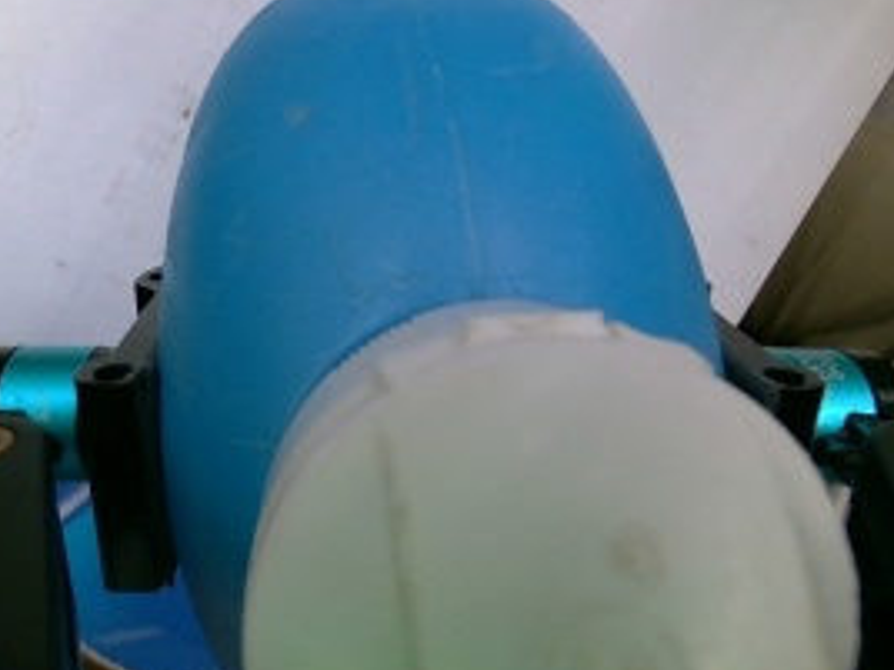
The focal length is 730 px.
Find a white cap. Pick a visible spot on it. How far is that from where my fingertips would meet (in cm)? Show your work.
Where the fingertips would meet: at (412, 341), depth ~ 11.4 cm
White cap: at (552, 521), depth ~ 5.9 cm
Forward = object depth - fingertip depth = 5.9 - 11.4 = -5.5 cm
Right of the fingertips ~ 0.7 cm
Down from the fingertips ~ 1.1 cm
Total distance = sqrt(forward**2 + right**2 + down**2) = sqrt((-5.5)**2 + 0.7**2 + 1.1**2) = 5.7 cm
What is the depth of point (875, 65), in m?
0.368
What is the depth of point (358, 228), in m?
0.085
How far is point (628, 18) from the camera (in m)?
0.357
